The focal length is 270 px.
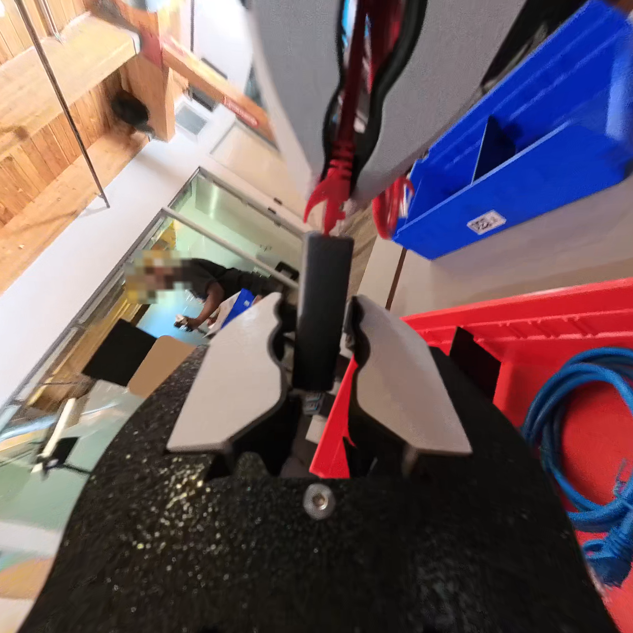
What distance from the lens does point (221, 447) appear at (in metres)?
0.06

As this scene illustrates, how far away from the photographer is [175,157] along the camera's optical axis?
399.2 centimetres

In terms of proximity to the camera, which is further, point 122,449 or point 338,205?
point 338,205

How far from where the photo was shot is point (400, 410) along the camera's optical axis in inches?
2.80

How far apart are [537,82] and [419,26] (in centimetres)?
50.7

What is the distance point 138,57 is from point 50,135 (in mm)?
1306

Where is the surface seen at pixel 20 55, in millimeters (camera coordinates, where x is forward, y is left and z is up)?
(2245, 2501, 2209)

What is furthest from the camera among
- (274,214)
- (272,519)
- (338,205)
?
(274,214)

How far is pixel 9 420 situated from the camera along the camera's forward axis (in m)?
2.80

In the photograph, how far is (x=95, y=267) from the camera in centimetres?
325.3

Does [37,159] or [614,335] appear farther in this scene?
[37,159]

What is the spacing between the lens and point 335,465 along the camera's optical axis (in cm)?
34.5

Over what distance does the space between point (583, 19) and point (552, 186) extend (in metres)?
0.21

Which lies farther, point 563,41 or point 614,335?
point 563,41

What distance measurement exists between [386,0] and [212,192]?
201.90 inches

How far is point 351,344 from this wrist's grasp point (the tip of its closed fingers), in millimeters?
388

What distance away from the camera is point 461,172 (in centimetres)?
53.1

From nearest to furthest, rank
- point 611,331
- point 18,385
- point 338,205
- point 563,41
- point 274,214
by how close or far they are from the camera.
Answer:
point 338,205, point 611,331, point 563,41, point 18,385, point 274,214

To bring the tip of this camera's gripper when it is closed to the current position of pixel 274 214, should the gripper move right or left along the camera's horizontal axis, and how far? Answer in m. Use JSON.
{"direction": "left", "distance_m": 0.723}

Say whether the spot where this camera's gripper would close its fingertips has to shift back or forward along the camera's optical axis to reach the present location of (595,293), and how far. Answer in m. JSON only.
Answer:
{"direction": "forward", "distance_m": 0.025}

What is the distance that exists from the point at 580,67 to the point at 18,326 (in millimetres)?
4340

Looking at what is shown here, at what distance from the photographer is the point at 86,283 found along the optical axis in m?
3.18

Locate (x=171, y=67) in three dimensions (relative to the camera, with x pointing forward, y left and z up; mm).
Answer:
(3006, 1644, 2815)

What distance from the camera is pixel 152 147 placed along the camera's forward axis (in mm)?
3865

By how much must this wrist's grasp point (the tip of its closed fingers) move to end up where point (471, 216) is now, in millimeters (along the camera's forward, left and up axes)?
(244, -226, 137)

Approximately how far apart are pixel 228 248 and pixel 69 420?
3.23m

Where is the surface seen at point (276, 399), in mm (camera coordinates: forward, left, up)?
(73, 11, -23)
